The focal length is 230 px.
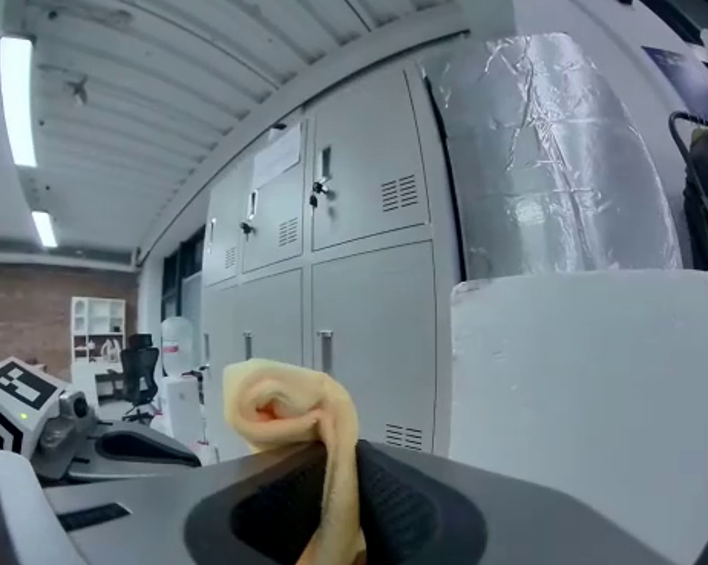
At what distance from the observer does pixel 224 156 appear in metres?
1.84

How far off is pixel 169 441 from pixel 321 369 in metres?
0.33

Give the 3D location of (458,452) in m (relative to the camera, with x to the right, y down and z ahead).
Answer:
(0.150, 0.226, 0.251)

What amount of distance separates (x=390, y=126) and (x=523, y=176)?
0.918ft

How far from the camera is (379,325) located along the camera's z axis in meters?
0.40

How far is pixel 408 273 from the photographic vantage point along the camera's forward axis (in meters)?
0.39

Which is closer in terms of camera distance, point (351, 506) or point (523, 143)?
point (351, 506)

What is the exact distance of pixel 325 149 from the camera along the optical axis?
55.4 centimetres

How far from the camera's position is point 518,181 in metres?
0.38

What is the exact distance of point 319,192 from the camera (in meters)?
0.52

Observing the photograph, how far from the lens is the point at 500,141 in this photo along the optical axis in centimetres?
40.9

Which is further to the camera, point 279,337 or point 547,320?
point 279,337

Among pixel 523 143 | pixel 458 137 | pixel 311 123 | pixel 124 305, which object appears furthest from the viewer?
pixel 124 305

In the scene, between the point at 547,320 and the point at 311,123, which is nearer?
the point at 547,320

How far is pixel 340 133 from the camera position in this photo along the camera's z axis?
0.54m

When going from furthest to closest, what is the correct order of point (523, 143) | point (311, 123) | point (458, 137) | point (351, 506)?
point (311, 123), point (458, 137), point (523, 143), point (351, 506)

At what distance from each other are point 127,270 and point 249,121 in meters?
3.76

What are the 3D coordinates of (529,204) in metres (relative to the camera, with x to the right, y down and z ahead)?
(0.314, -0.152, 0.369)

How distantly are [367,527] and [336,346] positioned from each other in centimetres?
37.6

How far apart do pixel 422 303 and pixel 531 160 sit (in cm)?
35.7

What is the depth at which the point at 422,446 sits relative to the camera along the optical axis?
318mm

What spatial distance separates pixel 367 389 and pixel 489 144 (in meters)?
0.54

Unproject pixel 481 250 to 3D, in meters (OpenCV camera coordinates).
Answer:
(0.232, -0.064, 0.403)
